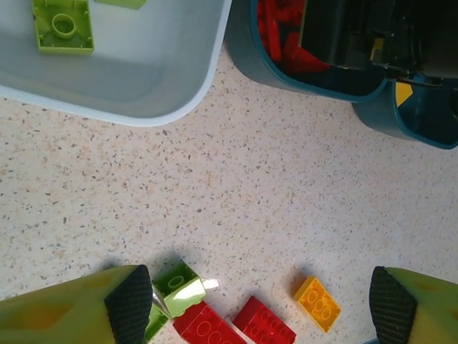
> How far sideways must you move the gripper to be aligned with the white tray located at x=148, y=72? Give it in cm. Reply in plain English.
Seen from the wrist camera, the white tray located at x=148, y=72 is offset from the fingertips by 8.8cm to the left.
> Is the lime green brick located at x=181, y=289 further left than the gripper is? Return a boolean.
True
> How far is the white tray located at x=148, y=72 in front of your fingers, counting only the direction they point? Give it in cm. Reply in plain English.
Only counting the approach direction, the white tray located at x=148, y=72 is forward of the fingertip plane by 19.4cm.
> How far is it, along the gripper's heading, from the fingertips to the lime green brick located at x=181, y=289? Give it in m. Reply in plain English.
For the fingertips to be even with the lime green brick located at x=181, y=289, the arm must advance 0.116m.
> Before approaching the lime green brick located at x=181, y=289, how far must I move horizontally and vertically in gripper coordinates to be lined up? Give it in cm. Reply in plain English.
The in-plane displacement from the gripper axis to the lime green brick located at x=181, y=289 amounts to 6.0cm to the left and 13.3cm down.
